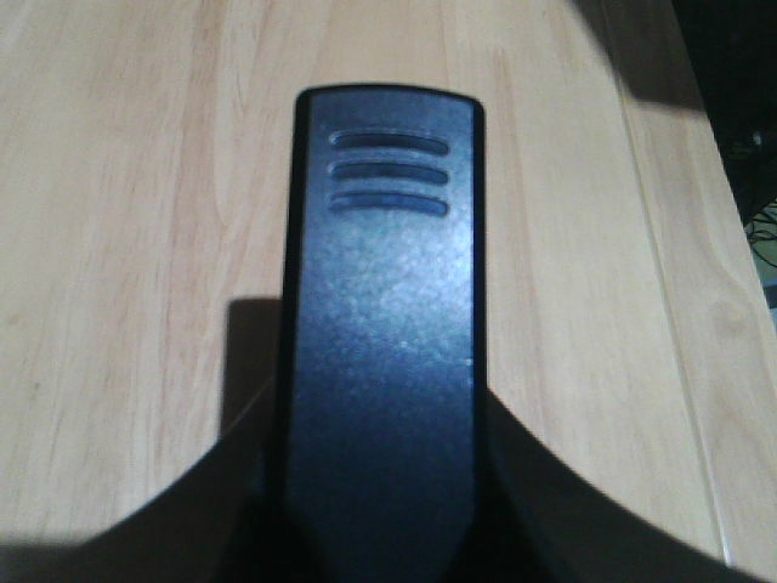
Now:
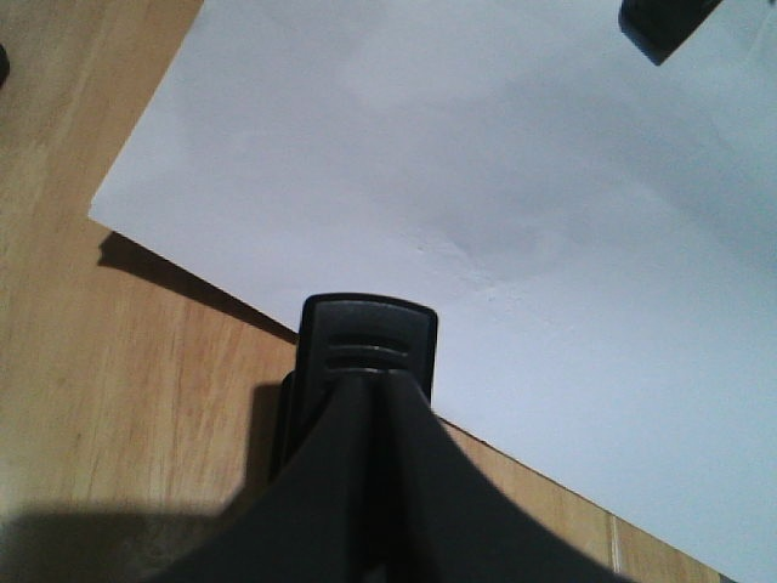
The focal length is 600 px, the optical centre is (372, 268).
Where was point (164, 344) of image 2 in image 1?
[146, 272]
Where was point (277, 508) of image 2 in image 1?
on the gripper
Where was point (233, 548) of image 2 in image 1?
on the gripper
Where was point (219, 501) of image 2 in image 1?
hidden
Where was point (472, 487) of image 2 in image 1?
on the gripper
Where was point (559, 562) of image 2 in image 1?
on the gripper
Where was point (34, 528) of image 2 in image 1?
out of view
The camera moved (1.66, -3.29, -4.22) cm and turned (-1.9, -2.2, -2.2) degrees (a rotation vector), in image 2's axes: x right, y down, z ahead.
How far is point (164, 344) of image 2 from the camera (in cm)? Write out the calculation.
In image 1: (146, 272)
Lens distortion: small
Without the rotation = (146, 272) rotated by (1.9, 2.2, 2.2) degrees = (172, 244)
Parallax in y = 244 - 344 = -100 px
Pixels from centre = 244 - 268 = -24 px
Depth = (focal length × move down - pixels from centre × move ahead) / parallax = (600 × (-3.29) - (-24) × (-4.22)) / (-100) = (-1974 - 101.28) / (-100) = -2075.28 / (-100) = 20.8 cm
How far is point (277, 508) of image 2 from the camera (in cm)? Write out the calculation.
In image 1: it moves with the camera, so can't triangulate
Estimated depth ≈ 7.3 cm
